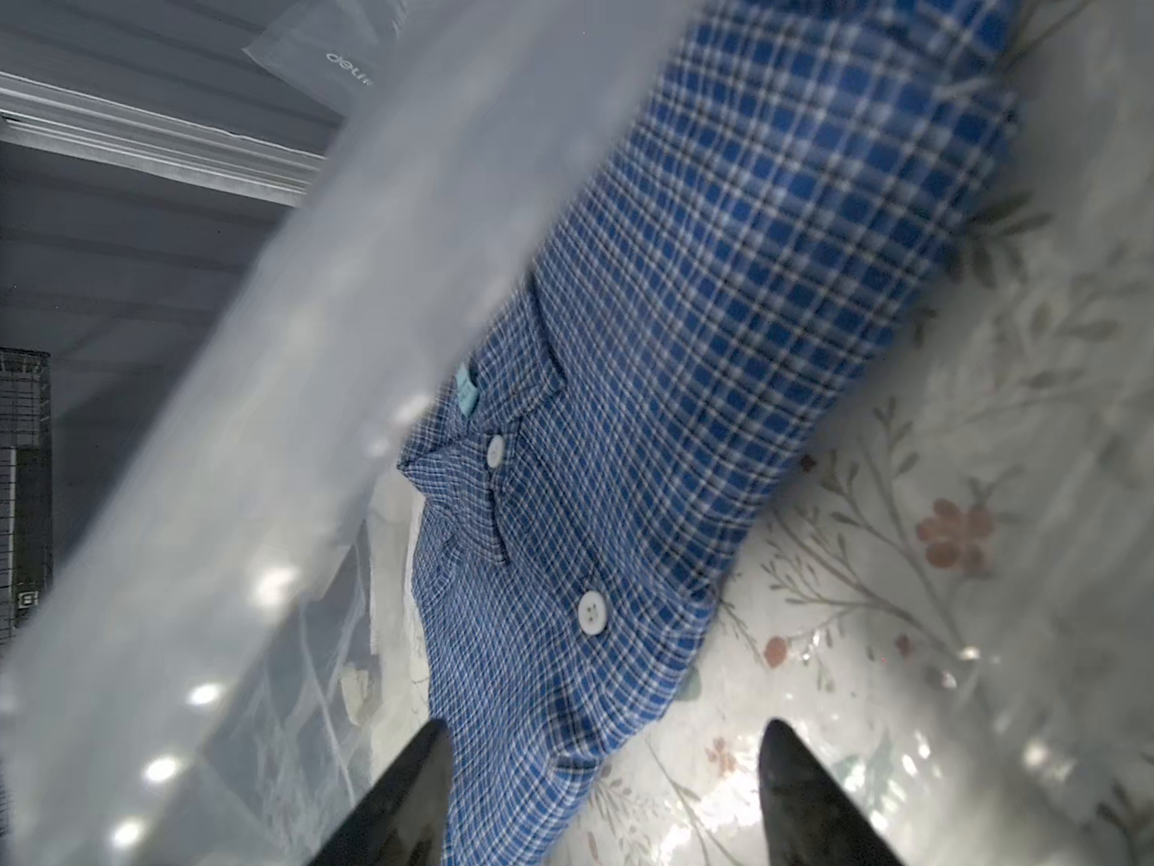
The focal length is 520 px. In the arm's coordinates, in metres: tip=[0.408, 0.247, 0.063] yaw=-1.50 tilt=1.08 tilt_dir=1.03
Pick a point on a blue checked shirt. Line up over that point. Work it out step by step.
Blue checked shirt: at (693, 321)
Where the gripper would land: (795, 695)
Error right in the image ≈ -0.015 m
Error up in the image ≈ 0.085 m
Image right, in the arm's axes = (cos(yaw), sin(yaw)) = (cos(-1.50), sin(-1.50)) = (0.071, -0.997)
Image up, in the arm's axes = (-sin(yaw), cos(yaw)) = (0.997, 0.071)
Move = error right × image right + error up × image up = -0.015 × (0.071, -0.997) + 0.085 × (0.997, 0.071) = (0.084, 0.021) m
Goal = tip + move = (0.408, 0.247) + (0.084, 0.021) = (0.492, 0.268) m
Length of the move = √(0.084² + 0.021²) = 0.087 m
Lined up to begin with (within 0.02 m)? 0.087 ≥ 0.02, so no
